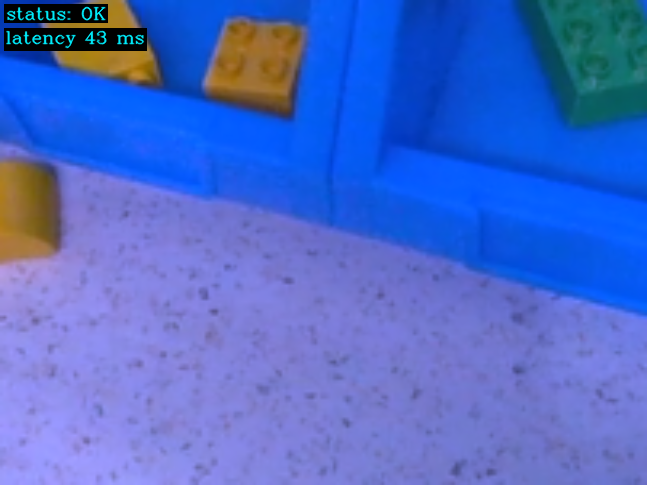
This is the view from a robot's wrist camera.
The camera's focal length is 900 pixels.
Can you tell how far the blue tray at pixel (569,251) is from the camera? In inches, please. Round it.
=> 10
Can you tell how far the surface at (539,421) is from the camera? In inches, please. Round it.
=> 11
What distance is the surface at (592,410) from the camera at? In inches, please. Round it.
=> 11
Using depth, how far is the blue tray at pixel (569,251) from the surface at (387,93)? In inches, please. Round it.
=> 3
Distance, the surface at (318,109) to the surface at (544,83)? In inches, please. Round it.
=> 5
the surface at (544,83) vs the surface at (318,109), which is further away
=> surface at (544,83)
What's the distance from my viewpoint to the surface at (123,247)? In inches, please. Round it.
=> 12
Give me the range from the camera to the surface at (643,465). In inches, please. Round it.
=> 11
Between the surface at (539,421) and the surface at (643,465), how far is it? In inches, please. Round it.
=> 1
